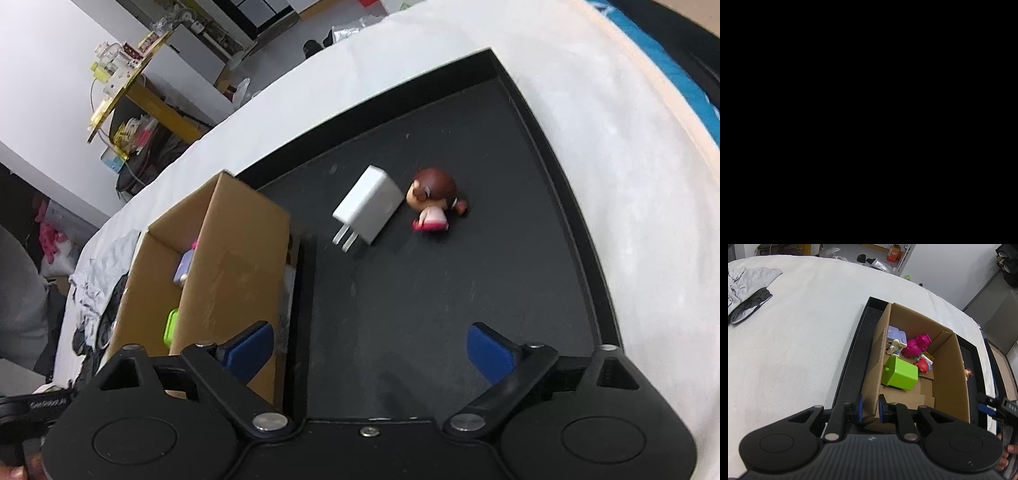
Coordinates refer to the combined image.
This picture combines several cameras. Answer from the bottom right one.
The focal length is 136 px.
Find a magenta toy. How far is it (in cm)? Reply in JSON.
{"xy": [916, 347], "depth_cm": 25.4}
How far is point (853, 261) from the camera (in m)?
1.31
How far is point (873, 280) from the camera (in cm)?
41.5
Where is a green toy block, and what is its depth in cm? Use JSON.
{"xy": [900, 374], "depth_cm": 20.6}
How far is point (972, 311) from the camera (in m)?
1.15
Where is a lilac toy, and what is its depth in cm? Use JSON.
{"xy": [896, 336], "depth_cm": 24.1}
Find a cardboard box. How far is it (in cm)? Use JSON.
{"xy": [951, 371], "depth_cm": 22.3}
